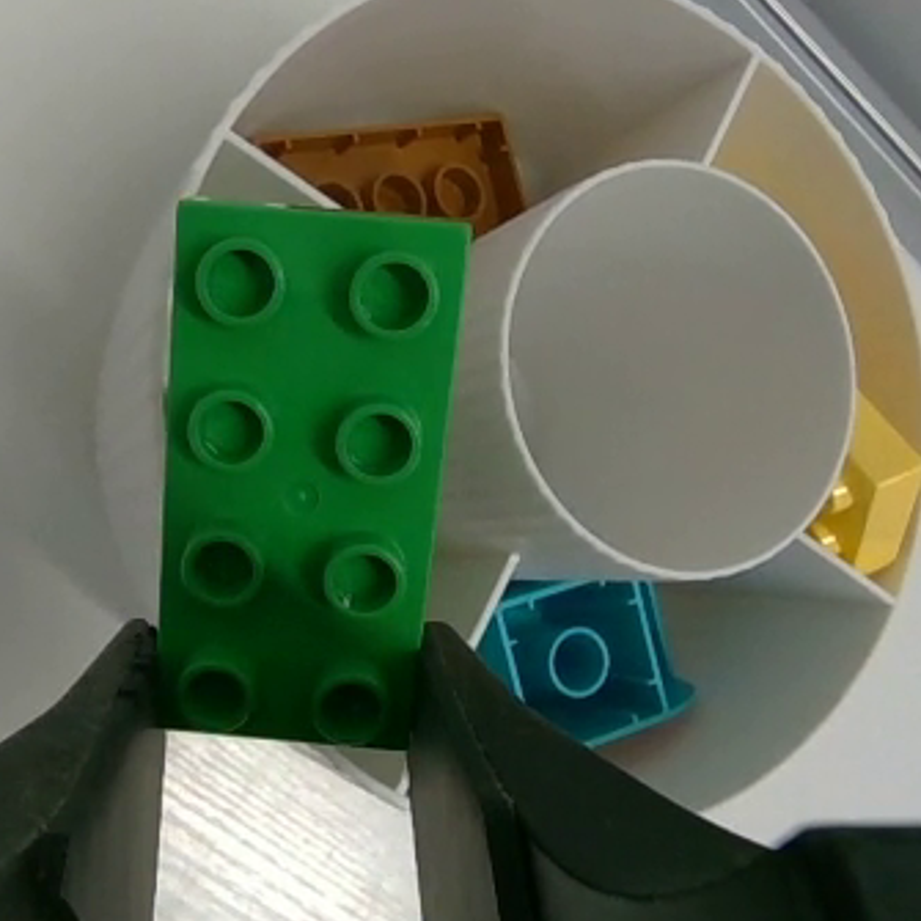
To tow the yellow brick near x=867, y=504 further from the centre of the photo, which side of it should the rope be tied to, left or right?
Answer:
right
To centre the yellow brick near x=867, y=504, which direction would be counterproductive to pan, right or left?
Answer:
left
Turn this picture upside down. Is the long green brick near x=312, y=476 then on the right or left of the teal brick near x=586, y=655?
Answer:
right
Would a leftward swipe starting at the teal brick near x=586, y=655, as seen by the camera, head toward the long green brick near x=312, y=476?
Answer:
yes
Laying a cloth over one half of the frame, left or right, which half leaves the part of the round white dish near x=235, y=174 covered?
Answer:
left
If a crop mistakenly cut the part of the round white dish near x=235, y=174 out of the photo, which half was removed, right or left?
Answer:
left
